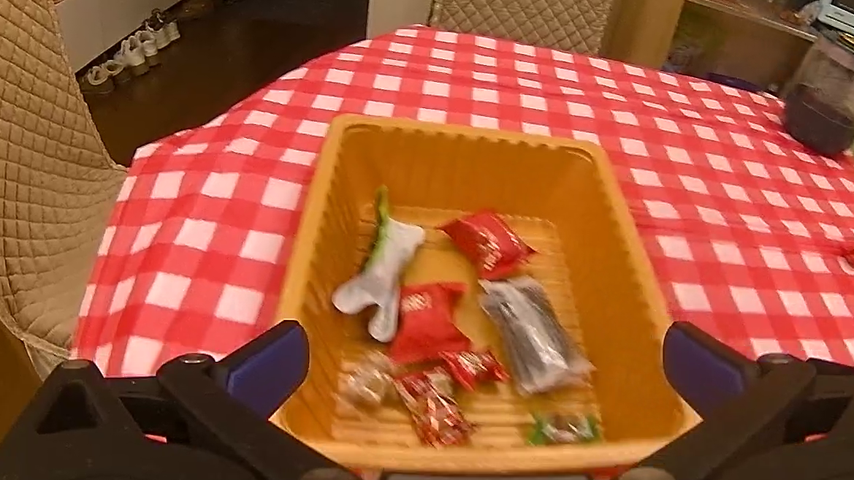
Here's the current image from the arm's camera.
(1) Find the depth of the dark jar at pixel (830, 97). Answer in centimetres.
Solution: Approx. 63.4 cm
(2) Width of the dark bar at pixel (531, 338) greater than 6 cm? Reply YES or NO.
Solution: NO
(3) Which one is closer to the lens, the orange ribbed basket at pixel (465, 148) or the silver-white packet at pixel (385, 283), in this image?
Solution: The silver-white packet
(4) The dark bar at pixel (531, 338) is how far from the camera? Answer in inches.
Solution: Approx. 12.7 in
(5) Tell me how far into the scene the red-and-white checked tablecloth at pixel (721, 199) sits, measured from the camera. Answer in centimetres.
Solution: Approx. 52.7 cm
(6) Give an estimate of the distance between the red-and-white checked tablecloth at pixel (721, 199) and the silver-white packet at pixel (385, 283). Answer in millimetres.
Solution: Approx. 364 mm
